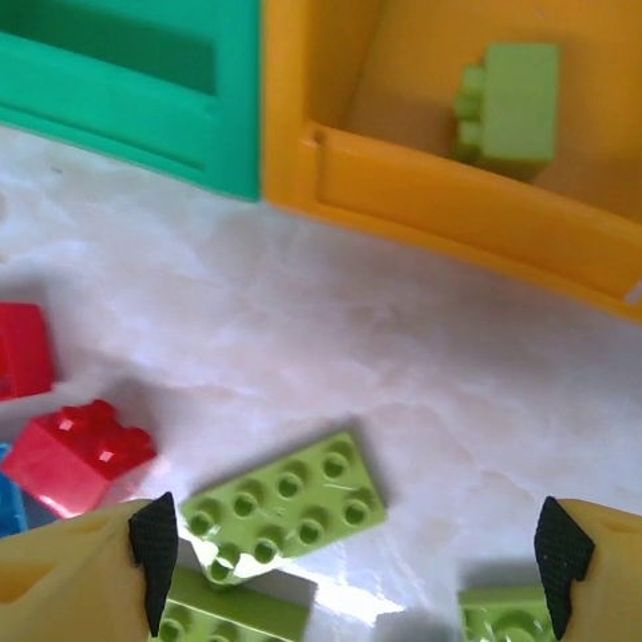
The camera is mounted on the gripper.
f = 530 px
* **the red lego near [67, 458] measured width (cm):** 3.1
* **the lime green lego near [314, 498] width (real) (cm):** 3.1
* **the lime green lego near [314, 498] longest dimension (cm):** 6.3
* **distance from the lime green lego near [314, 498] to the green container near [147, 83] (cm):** 13.1
